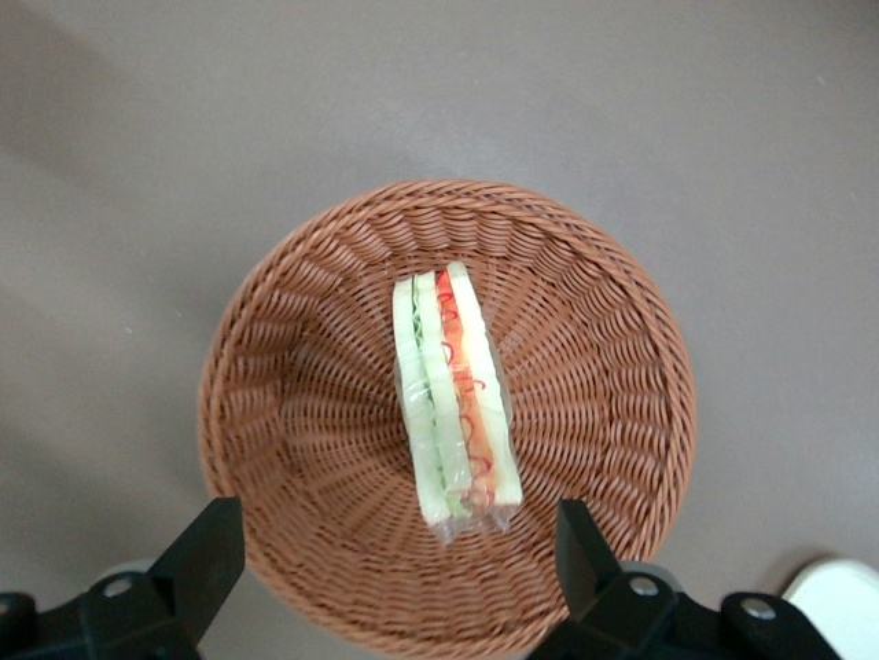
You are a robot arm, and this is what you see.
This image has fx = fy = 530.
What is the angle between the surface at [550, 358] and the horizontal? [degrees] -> 11
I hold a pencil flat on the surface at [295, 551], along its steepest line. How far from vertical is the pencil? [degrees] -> 36
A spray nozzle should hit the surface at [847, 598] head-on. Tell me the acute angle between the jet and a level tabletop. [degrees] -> 89
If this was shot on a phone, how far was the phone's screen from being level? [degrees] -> 6
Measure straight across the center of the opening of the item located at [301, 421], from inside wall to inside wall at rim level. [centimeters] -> 27
